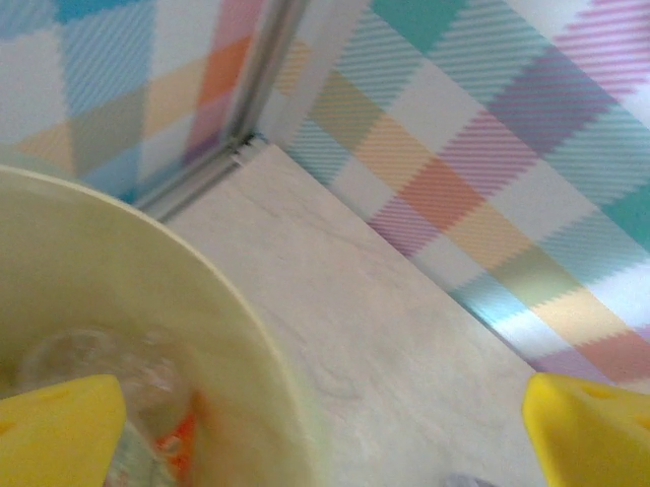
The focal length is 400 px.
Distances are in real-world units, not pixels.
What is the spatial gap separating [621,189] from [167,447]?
493 mm

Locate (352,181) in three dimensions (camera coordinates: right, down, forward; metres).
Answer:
(0.052, -0.098, 0.611)

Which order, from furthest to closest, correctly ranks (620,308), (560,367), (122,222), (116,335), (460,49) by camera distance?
(560,367) > (620,308) > (460,49) > (116,335) > (122,222)

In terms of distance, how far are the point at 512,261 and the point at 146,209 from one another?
1.658 feet

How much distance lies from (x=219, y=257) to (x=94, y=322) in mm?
271

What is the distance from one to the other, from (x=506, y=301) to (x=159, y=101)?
0.545m

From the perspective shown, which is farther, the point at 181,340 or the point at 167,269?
the point at 181,340

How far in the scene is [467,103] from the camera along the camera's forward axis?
1.495ft

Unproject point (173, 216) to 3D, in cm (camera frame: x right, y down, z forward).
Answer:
(-19.1, -3.7, 52.0)

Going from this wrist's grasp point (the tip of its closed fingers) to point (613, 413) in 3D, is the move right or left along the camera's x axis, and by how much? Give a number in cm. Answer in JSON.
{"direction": "right", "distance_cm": 5.1}

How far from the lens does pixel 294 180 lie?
618mm

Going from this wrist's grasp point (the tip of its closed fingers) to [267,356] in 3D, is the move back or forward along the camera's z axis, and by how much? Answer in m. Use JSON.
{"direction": "forward", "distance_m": 0.076}

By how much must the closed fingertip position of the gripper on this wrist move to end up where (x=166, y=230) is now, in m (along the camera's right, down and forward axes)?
(-0.067, -0.041, 0.080)

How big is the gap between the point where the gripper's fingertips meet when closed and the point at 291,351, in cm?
40.8

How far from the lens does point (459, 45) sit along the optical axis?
42.2cm

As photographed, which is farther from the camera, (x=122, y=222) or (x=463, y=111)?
(x=463, y=111)

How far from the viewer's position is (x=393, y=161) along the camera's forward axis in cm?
55.4

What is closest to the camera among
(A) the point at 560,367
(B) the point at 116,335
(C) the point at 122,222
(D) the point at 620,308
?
(C) the point at 122,222

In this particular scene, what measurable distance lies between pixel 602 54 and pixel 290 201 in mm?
398

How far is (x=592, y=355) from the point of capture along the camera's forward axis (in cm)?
58.3

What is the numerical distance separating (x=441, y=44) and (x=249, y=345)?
0.400 m

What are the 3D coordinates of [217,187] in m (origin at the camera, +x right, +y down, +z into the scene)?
(-0.140, -0.080, 0.553)

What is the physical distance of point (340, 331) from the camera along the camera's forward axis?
1.737 feet

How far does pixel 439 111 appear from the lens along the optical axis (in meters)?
0.477

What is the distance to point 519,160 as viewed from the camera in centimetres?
46.6

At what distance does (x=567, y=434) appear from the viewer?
7.8 cm
